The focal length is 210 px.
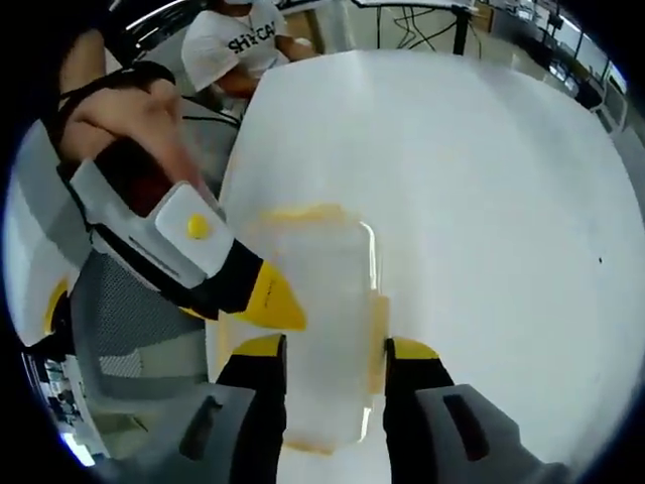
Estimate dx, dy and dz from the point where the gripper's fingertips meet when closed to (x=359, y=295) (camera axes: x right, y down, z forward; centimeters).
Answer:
(1.5, -0.9, 6.6)

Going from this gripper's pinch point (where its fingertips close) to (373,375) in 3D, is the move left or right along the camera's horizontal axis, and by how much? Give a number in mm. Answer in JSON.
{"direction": "right", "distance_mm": 28}

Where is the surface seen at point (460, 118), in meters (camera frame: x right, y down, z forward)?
(0.186, -0.184, 0.227)

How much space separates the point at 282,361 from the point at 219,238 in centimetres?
6.0

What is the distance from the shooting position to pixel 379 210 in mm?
213

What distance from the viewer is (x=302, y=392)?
0.579ft

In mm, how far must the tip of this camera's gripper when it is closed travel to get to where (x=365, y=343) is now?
66

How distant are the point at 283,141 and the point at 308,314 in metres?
0.227

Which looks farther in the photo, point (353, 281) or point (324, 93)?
point (324, 93)

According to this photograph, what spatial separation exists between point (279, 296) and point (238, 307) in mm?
21

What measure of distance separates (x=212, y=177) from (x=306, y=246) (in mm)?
207

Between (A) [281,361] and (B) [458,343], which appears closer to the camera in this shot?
(A) [281,361]

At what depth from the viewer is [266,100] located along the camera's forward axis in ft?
1.037

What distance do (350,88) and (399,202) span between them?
22.8 cm

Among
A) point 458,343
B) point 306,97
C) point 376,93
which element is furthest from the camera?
point 306,97

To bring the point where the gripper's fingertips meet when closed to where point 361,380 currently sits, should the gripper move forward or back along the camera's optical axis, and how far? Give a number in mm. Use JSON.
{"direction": "forward", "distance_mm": 43}

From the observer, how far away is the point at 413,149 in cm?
22.5

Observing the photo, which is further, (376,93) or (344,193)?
(376,93)

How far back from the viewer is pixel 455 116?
0.229m

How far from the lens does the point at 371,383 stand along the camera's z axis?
167mm

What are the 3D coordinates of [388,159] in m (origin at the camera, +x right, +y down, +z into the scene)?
(0.067, -0.099, 0.227)

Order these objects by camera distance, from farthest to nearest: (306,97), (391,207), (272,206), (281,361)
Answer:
(306,97) > (272,206) > (391,207) > (281,361)

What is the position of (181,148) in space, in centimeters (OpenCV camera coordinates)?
(-5.7, -3.7, 6.1)

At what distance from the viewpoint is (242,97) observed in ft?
1.763

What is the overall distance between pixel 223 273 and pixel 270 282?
2.3 cm

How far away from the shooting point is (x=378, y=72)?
28.6 centimetres

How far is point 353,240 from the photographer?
20.9 centimetres
